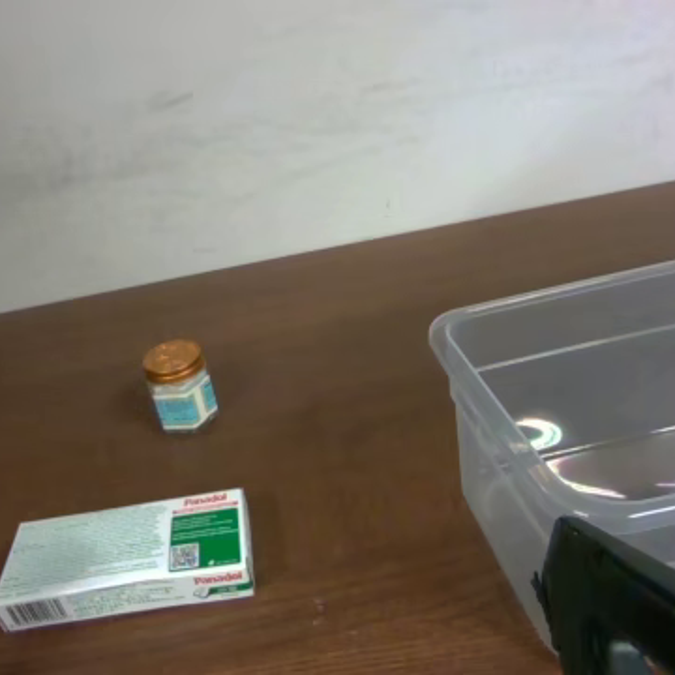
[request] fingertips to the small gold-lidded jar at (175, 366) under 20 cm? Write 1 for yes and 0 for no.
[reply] 0
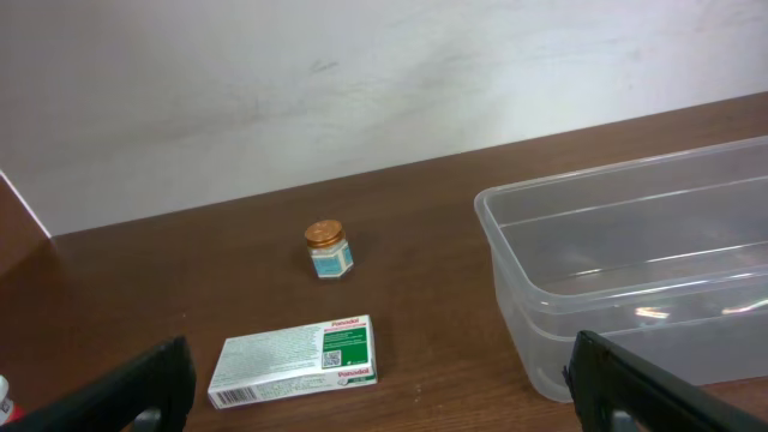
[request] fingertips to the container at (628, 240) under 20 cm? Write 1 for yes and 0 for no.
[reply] 0
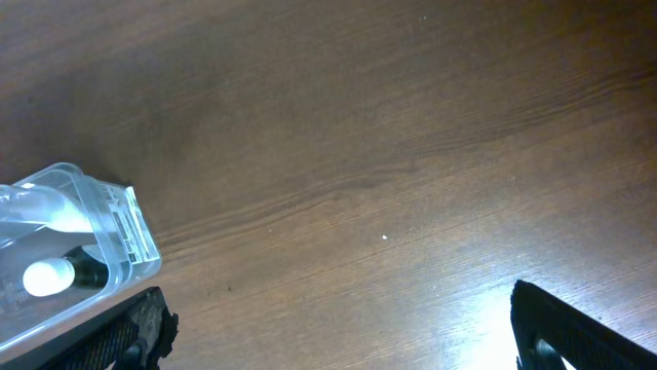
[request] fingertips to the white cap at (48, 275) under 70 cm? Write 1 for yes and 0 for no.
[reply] 1
